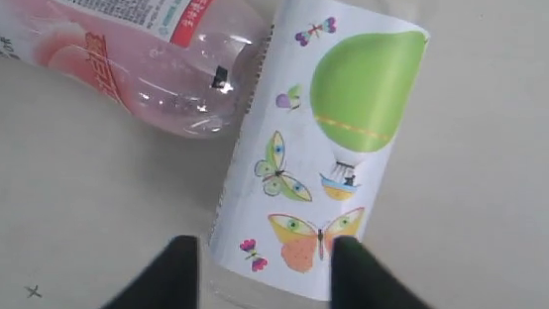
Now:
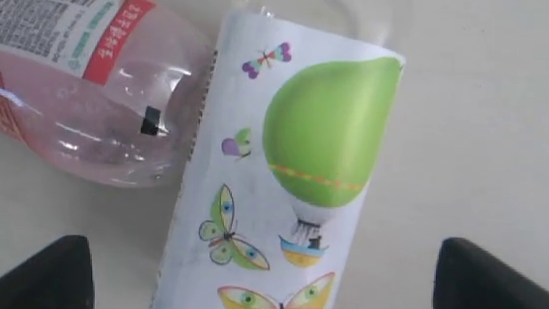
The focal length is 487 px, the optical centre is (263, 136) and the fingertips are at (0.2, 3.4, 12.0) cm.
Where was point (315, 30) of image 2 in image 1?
[357, 7]
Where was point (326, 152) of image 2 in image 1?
[362, 106]
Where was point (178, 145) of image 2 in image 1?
[237, 102]
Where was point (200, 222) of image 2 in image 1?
[256, 161]
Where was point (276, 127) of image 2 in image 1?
[322, 85]
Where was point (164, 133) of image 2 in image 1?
[229, 89]
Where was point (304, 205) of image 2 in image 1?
[342, 149]
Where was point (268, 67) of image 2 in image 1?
[316, 37]
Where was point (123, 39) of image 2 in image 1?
[201, 12]
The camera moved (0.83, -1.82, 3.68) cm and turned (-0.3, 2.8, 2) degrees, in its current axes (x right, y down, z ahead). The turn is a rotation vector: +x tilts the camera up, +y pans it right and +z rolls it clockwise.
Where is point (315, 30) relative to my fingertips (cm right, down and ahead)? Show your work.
Same point in image 1: (357, 7)
Lens distortion: small
Corrected for the turn = (357, 7) rotated by (0.3, -2.8, -2) degrees = (328, 3)
Parallax in y = 3 − 30 = -27 px
Pixels from centre = 3 − 136 = -133 px
Depth = (focal length × move down − pixels from centre × move ahead) / parallax = (487 × (-1.82) − (-133) × 3.68) / (-27) = (-886.34 − (-489.44)) / (-27) = -396.9 / (-27) = 14.7 cm
Right of the camera = (x − centre x) × depth / focal length = (315 − 263) × 14.7 / 487 = 1.6 cm
Down from the camera = (y − centre y) × depth / focal length = (30 − 136) × 14.7 / 487 = -3.2 cm
Offset = (right, down, depth) − fingertips = (1.6, -3.2, 14.7) − (0.2, 3.4, 12.0) = (1.4, -6.6, 2.7) cm
Between the fingers? no
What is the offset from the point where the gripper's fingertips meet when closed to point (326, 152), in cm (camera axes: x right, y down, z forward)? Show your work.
Same point in image 1: (362, 106)
Lens distortion: small
Corrected for the turn = (362, 106) rotated by (0.3, -2.8, -2) degrees = (336, 101)
Parallax in y = 101 − 152 = -51 px
Pixels from centre = 101 − 136 = -35 px
Depth = (focal length × move down − pixels from centre × move ahead) / parallax = (487 × (-1.82) − (-35) × 3.68) / (-51) = (-886.34 − (-128.8)) / (-51) = -757.54 / (-51) = 14.9 cm
Right of the camera = (x − centre x) × depth / focal length = (326 − 263) × 14.9 / 487 = 1.9 cm
Down from the camera = (y − centre y) × depth / focal length = (152 − 136) × 14.9 / 487 = 0.5 cm
Offset = (right, down, depth) − fingertips = (1.9, 0.5, 14.9) − (0.2, 3.4, 12.0) = (1.7, -2.9, 2.9) cm
Between the fingers? no
